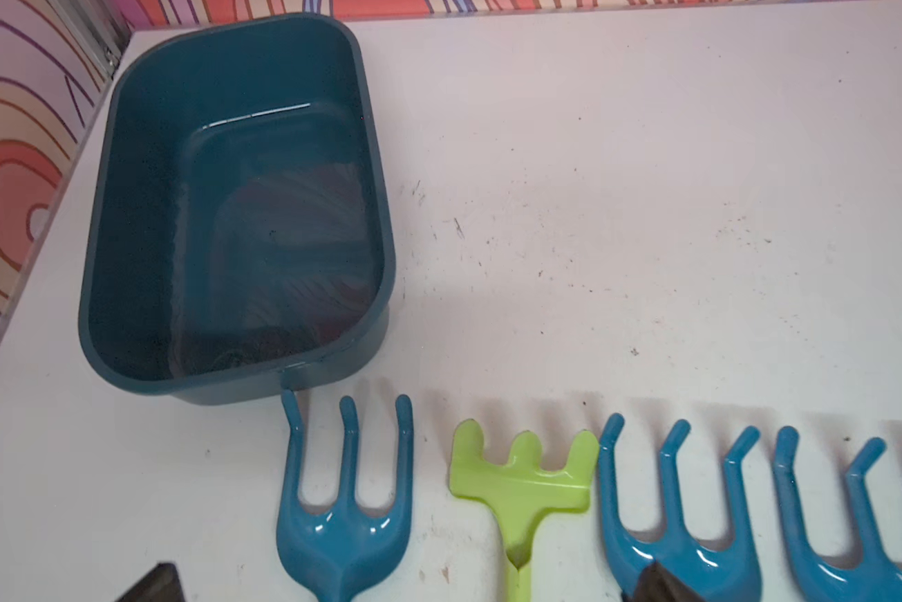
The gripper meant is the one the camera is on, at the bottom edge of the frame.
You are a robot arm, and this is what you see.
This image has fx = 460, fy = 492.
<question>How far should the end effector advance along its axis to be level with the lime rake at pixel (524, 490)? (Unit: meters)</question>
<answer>0.120m</answer>
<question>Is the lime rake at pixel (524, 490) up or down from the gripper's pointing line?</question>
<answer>down</answer>
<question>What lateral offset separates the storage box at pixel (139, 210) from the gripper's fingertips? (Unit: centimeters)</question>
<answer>left: 17.3cm</answer>
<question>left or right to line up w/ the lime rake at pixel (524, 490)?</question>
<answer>right</answer>
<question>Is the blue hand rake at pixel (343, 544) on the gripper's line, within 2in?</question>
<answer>no</answer>
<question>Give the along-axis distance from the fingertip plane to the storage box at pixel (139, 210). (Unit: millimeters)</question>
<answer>243mm</answer>
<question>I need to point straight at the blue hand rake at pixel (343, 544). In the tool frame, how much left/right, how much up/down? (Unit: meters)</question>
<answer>left: 0.031m; down: 0.114m</answer>
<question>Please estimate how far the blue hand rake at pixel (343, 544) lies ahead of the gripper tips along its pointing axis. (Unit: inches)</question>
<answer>4.2in</answer>
